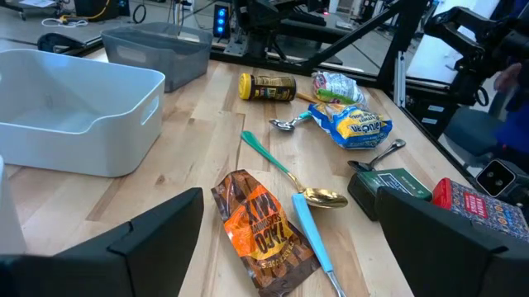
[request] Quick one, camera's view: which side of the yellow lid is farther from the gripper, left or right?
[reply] left
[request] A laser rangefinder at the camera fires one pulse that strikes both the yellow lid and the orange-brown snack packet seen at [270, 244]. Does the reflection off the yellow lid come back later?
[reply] yes
